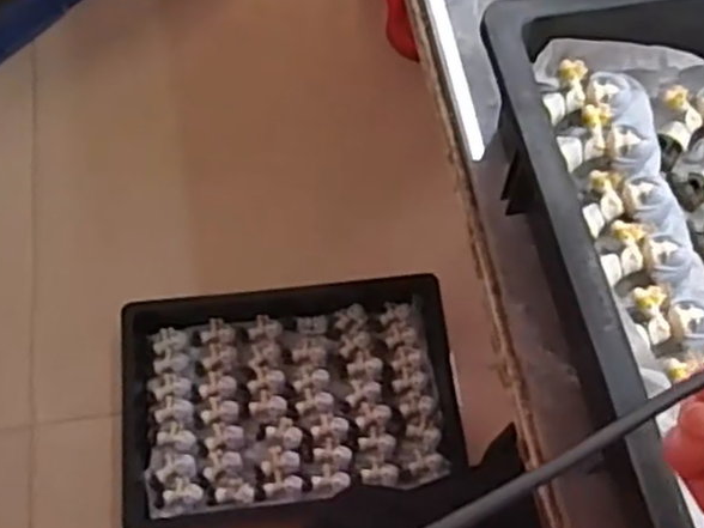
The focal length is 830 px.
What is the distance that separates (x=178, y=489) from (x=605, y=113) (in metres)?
0.88

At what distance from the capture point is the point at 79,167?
57.70 inches

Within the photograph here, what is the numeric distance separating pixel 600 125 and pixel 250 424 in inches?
32.78

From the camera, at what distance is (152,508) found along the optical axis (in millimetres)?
1140

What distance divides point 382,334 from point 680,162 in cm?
73.8

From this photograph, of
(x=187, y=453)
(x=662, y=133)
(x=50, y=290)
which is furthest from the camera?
(x=50, y=290)

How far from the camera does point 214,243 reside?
4.555ft

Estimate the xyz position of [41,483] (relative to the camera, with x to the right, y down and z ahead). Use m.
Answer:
(-0.471, 0.332, 1.267)

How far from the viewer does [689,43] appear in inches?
18.69

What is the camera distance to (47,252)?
140.2 cm

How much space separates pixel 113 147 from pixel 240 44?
0.29m

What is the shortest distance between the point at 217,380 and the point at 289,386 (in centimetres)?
10.3

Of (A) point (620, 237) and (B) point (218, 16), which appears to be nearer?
(A) point (620, 237)

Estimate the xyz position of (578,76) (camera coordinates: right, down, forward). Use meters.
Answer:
(0.124, -0.103, 0.455)

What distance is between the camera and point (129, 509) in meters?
1.13

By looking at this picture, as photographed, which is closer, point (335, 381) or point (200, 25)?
point (335, 381)

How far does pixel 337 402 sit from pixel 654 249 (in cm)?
79.8

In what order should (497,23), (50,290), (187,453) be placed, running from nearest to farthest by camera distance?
(497,23), (187,453), (50,290)

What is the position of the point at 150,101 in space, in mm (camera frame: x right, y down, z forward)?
(-363, -293, 1494)

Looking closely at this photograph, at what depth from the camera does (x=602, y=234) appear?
1.429ft

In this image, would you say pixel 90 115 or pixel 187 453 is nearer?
pixel 187 453

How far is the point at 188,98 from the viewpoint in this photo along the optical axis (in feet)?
4.86

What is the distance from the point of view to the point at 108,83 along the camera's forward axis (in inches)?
59.41
